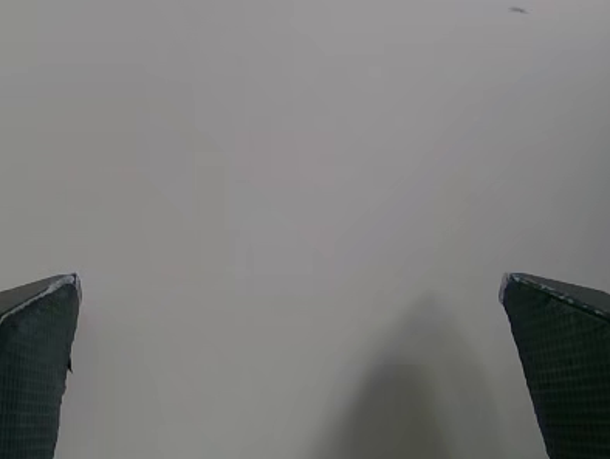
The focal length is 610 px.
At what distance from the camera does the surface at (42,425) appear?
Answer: around 7.6 cm
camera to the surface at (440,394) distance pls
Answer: around 10.6 cm
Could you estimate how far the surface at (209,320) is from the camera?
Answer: around 10.3 cm
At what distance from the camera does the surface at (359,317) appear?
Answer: around 11.1 cm
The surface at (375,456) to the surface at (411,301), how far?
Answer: around 2.9 cm
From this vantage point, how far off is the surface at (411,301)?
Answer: around 11.4 cm
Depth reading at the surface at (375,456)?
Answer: around 9.8 cm
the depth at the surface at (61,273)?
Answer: around 9.7 cm
